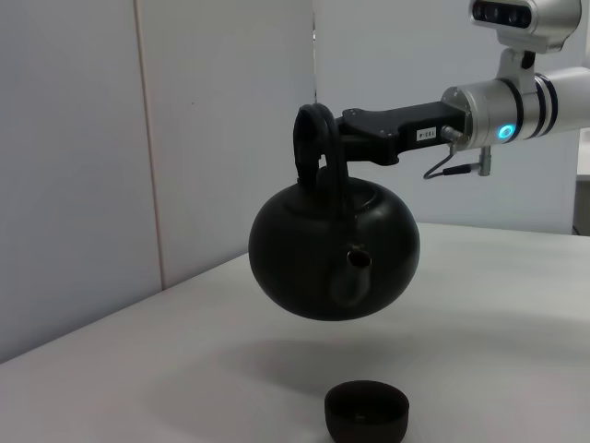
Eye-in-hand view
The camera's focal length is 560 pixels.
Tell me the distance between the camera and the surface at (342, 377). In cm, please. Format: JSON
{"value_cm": 42.3}
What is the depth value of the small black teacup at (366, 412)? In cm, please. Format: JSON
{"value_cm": 36.1}
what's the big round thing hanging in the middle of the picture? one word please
teapot
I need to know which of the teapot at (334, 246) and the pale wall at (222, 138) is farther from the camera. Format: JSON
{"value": "pale wall"}
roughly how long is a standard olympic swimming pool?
50 metres
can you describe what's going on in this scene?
a silver and white robot arm with a black gripper is holding a black teapot by its handle above a white table. a small dark cup sits on the table below it. the walls behind are pale and plain.
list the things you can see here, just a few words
black teapot, small dark cup, robot arm with gripper and camera, white table, pale walls
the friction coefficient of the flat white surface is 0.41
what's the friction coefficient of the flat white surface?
0.41
